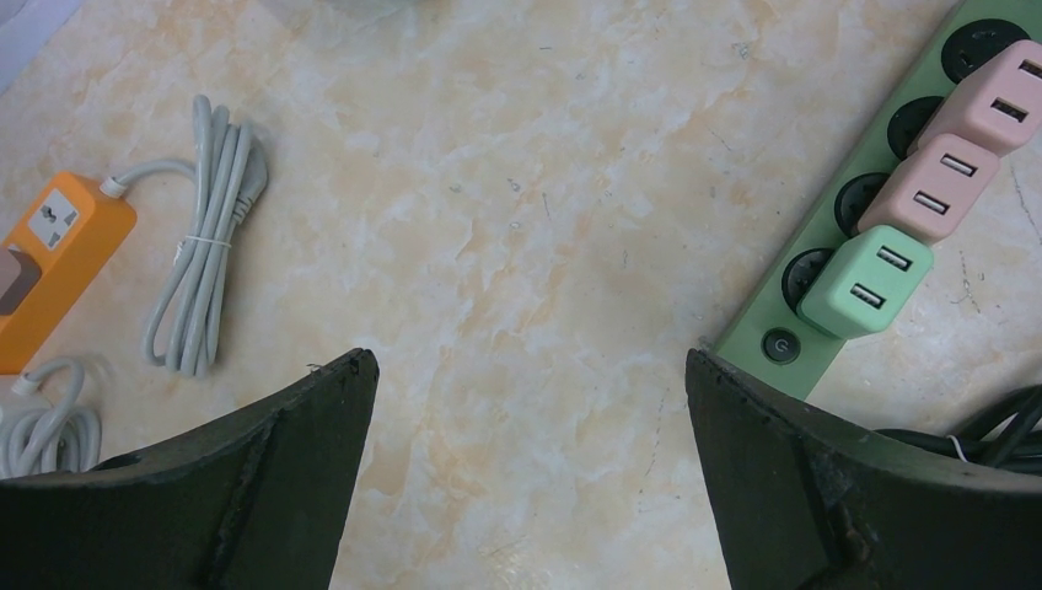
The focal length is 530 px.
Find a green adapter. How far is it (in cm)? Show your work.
Location: (870, 280)
Endpoints: (829, 333), (902, 232)
Size in pixels = √((902 − 829)² + (333 − 232)²) = 125 px
Physical size ≈ 4.8 cm
Depth = focal length × physical size / size in pixels = 530 × 4.8 / 125 = 20.4 cm
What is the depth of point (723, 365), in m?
0.130
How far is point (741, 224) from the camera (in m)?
0.293
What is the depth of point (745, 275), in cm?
28.9
